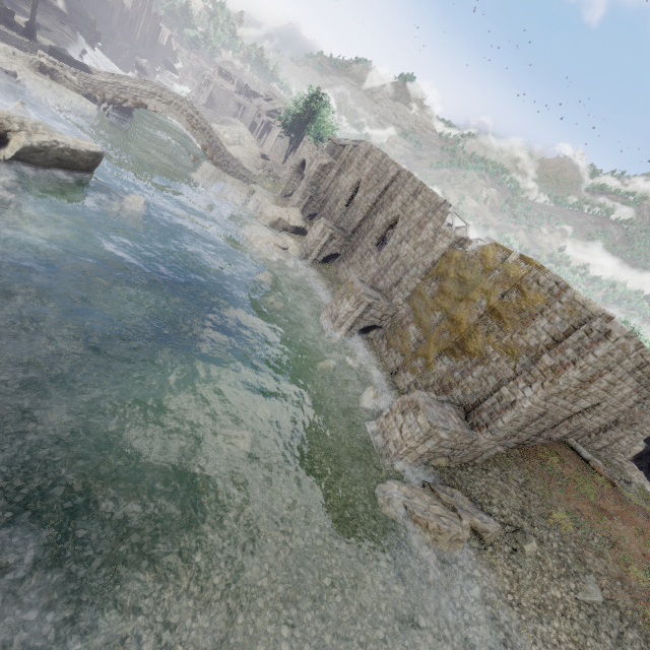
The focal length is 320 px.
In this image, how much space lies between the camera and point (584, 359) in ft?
41.2

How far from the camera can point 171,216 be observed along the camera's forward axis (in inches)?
938

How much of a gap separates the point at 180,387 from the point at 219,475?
390cm

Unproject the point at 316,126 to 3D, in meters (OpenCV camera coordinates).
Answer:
(-1.47, -33.72, 55.19)

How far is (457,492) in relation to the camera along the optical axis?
13.6 m

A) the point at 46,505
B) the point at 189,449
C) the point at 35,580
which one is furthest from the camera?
the point at 189,449

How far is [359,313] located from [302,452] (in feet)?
32.8

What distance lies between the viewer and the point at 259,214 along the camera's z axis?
3241 centimetres

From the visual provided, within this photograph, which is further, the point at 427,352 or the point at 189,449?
the point at 427,352

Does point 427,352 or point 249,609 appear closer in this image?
point 249,609

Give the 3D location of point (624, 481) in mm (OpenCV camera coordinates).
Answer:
(17716, 9294, 19250)

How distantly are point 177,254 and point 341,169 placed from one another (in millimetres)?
21196

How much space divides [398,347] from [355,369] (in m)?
3.25

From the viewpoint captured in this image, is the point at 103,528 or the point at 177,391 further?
the point at 177,391

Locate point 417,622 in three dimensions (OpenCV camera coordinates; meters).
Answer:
(2.77, 8.85, 9.68)

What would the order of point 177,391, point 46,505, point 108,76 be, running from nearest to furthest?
point 46,505 < point 177,391 < point 108,76

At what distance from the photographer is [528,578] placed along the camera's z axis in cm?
1223

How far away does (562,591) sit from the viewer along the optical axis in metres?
12.2

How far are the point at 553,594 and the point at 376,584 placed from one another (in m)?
7.45

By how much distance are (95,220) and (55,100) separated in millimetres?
15664

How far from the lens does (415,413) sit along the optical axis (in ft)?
45.0

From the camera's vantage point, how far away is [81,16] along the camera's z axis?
52.3 meters

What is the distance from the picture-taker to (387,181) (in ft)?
86.7
